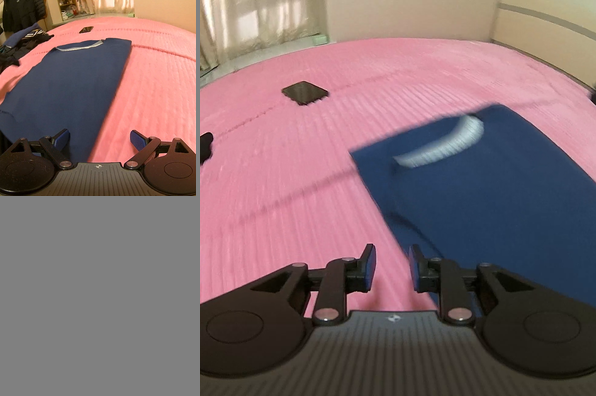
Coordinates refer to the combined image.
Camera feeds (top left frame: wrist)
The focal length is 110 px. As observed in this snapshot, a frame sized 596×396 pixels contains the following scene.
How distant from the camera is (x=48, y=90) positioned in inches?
9.60

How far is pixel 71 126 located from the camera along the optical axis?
17.6 centimetres

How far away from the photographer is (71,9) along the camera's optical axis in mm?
1720

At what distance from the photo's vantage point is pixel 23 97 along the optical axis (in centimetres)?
24.7

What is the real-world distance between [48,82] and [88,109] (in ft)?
0.46

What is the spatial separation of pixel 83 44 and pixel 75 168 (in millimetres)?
433

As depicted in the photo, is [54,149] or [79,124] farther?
[79,124]

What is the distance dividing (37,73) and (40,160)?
1.068ft

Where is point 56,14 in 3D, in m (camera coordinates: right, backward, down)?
(-0.765, -1.556, -1.572)

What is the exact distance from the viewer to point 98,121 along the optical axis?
181 millimetres

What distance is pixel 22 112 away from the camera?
0.700 feet

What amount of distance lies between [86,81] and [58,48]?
0.954 ft

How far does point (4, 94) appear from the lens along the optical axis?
308 mm

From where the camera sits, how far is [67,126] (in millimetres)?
177

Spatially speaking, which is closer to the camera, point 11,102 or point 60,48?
point 11,102

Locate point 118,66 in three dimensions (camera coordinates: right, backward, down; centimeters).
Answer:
(5.1, -26.8, -7.8)

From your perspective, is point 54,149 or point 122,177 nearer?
point 122,177
